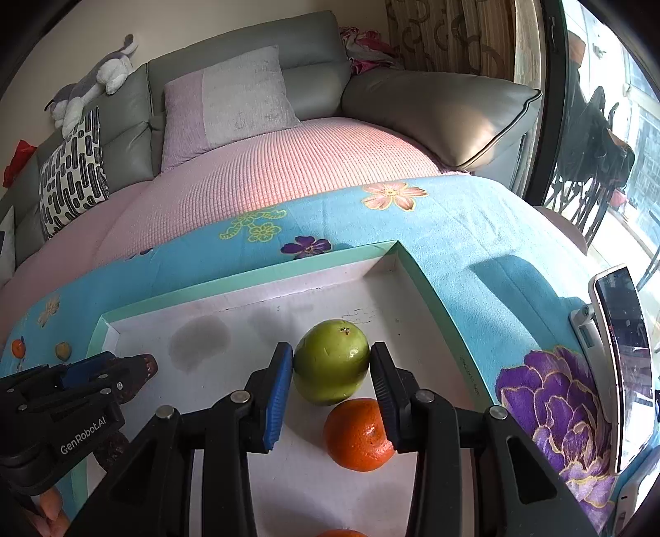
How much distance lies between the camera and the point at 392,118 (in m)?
0.484

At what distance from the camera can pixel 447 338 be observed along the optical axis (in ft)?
0.469

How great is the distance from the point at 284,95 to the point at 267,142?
0.229 m

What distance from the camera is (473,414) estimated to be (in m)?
0.069

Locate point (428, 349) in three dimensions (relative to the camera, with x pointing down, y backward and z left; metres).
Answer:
(0.043, -0.155, -0.066)

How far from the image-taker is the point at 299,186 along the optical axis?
0.353 metres

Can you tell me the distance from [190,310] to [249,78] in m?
0.684

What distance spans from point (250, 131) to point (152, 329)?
0.560 meters

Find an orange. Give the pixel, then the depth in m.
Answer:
(357, 433), 0.100 m

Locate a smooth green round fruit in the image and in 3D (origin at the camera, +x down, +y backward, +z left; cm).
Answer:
(331, 362), at (3.4, -10.7, -0.1)

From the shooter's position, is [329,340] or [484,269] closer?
[329,340]

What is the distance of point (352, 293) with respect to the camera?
0.198m

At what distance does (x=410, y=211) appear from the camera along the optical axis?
0.861 ft

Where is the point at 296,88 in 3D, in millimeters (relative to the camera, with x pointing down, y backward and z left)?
(-636, -638, 104)

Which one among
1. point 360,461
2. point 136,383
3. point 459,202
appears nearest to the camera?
point 360,461

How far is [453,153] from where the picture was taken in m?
0.358

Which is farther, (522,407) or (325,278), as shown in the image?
(325,278)

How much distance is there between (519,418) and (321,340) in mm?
138

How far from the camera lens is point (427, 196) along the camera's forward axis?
11.18 inches

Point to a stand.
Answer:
[597,359]
